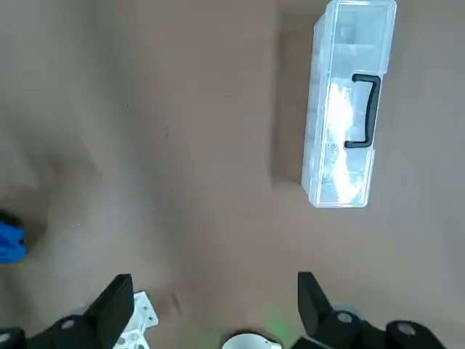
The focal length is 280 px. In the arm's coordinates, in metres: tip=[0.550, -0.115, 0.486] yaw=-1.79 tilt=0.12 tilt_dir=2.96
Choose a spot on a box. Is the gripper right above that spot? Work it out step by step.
Box: at (348, 142)
Spot straight below the gripper: (229, 150)
Offset right in the picture ~ 0.216 m
Offset up in the picture ~ 0.031 m
Picture right, in the arm's axes = (cos(yaw), sin(yaw)) = (cos(-1.79), sin(-1.79)) = (-0.217, -0.976)
Picture up, in the arm's axes = (-sin(yaw), cos(yaw)) = (0.976, -0.217)
Move = offset right * picture right + offset up * picture up = 0.216 * (-0.217, -0.976) + 0.031 * (0.976, -0.217) = (-0.017, -0.218) m
Goal = tip + move = (0.550, -0.115) + (-0.017, -0.218) = (0.533, -0.333) m
Distance to move = sqrt((-0.017)**2 + (-0.218)**2) = 0.219 m
Lined up (within 0.02 m)? 0.219 >= 0.02, so no
